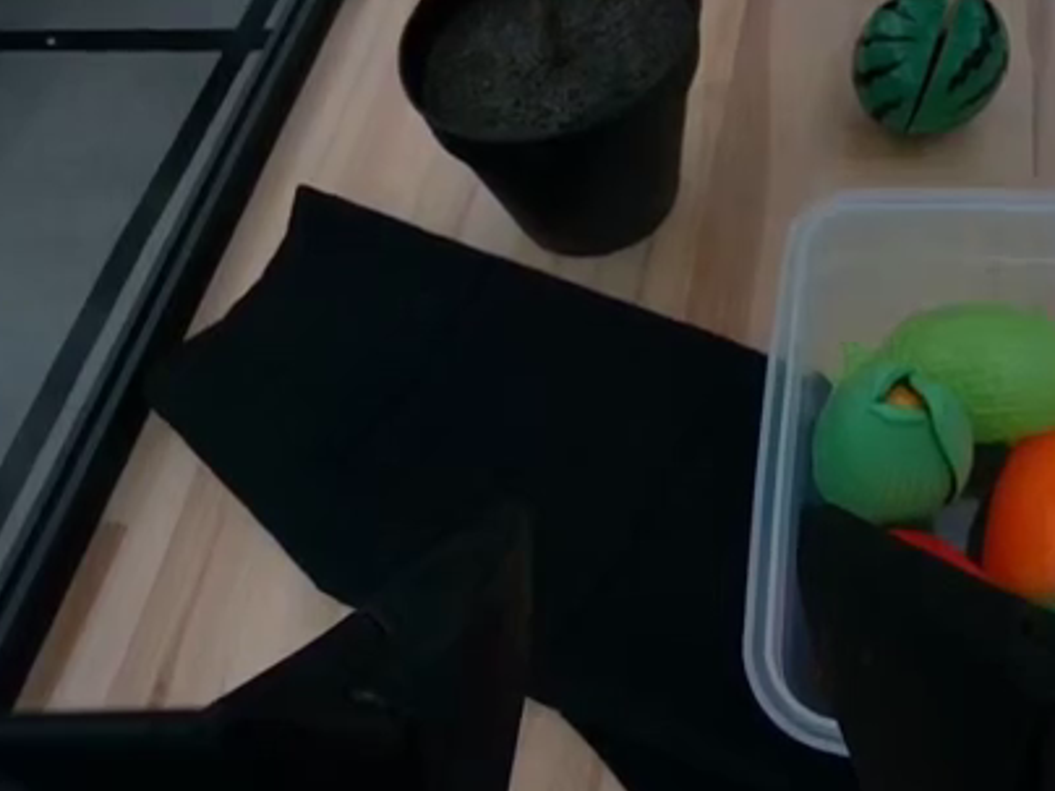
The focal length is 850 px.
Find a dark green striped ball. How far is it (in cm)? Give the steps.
Position in the image: (933, 53)
Endpoints: (855, 60), (1009, 60)
Apparent span = 1009 - 855 = 154 px
Physical span ≈ 6.3 cm
Distance from the camera = focal length × physical span / apparent span = 850 × 6.3 / 154 = 34.8 cm
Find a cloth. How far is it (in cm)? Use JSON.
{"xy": [416, 382], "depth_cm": 38.3}
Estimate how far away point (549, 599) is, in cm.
32.5
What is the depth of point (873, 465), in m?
0.250
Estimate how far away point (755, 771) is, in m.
0.286
